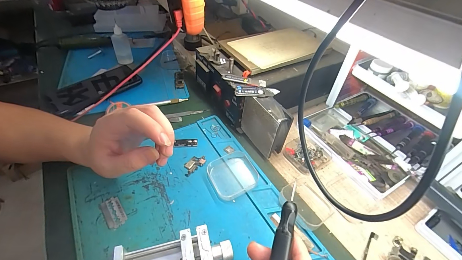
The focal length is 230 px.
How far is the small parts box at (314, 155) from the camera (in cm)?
37.3
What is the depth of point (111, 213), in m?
0.285
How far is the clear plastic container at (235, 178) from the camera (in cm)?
33.1
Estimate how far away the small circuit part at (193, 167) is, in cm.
34.7
